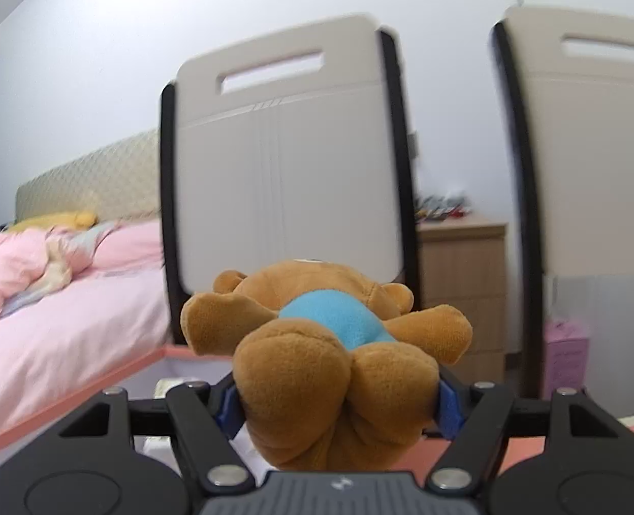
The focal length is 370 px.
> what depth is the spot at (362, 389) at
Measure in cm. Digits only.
10.4
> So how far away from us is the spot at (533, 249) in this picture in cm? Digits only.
35.3
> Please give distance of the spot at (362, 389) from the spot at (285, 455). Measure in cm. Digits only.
3.3
